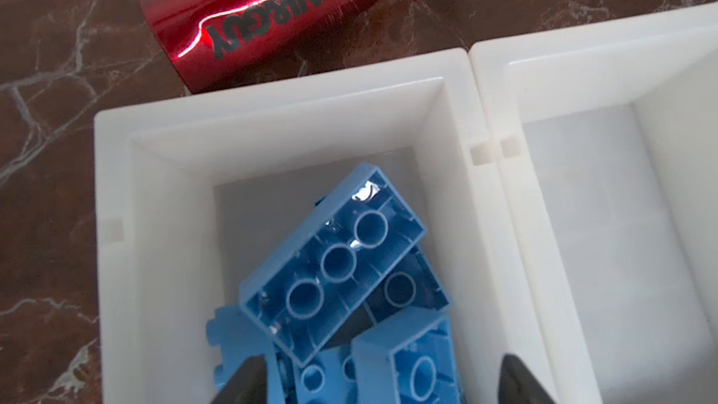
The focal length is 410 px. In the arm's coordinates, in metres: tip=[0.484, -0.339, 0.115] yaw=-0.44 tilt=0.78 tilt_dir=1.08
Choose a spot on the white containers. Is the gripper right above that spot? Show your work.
White containers: pixel (487, 110)
Where the gripper would land: (371, 354)
Gap right in the picture ≈ 0.037 m
Gap up in the picture ≈ 0.070 m
Picture right, in the arm's axes = (cos(yaw), sin(yaw)) = (cos(-0.44), sin(-0.44)) = (0.905, -0.426)
Picture up, in the arm's axes = (-sin(yaw), cos(yaw)) = (0.426, 0.905)
Move = gap right * picture right + gap up * picture up = 0.037 * (0.905, -0.426) + 0.070 * (0.426, 0.905) = (0.063, 0.048) m
Target = tip + move = (0.484, -0.339) + (0.063, 0.048) = (0.547, -0.291) m
Distance to move = sqrt(0.063^2 + 0.048^2) = 0.079 m
Lined up (within 0.02 m)? 0.079 >= 0.02, so no
